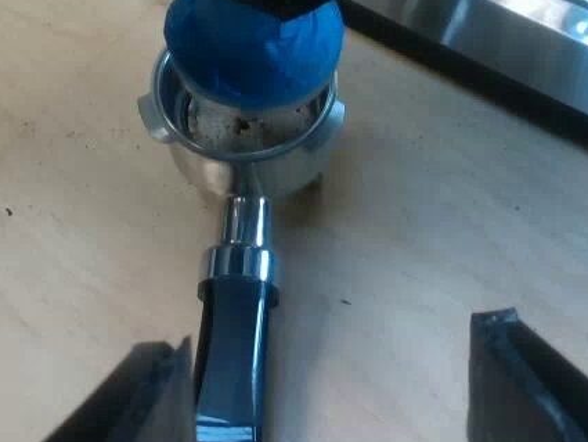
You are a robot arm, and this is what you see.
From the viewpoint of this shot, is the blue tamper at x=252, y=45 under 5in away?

No

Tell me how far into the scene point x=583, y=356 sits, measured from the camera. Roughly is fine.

Roughly 11in

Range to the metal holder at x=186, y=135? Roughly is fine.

Roughly 11in

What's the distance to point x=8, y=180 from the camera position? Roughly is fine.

Roughly 13in

